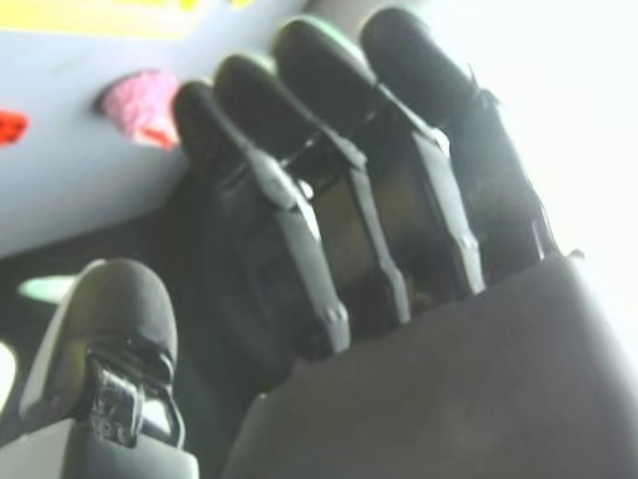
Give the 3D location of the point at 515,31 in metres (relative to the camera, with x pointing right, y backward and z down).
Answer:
(0.141, -0.343, -0.149)

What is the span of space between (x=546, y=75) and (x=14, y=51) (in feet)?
1.194

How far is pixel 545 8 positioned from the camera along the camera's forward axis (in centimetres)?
32.5

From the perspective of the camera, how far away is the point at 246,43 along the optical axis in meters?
0.441

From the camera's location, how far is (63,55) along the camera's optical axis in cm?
34.4

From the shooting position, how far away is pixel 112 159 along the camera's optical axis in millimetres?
543

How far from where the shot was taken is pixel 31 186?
512 mm

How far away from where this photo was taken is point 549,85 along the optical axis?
0.351 meters

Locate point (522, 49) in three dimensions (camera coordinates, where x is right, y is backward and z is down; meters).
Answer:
(0.149, -0.347, -0.138)

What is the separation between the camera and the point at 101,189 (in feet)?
1.987

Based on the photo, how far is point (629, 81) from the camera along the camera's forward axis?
12.42 inches

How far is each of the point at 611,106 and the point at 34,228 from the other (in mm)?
632

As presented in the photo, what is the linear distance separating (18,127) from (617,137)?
464 mm

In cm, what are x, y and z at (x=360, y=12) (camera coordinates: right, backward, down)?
(3.5, -40.0, -18.8)

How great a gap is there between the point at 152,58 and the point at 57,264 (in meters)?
0.388

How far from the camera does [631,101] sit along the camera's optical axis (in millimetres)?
322
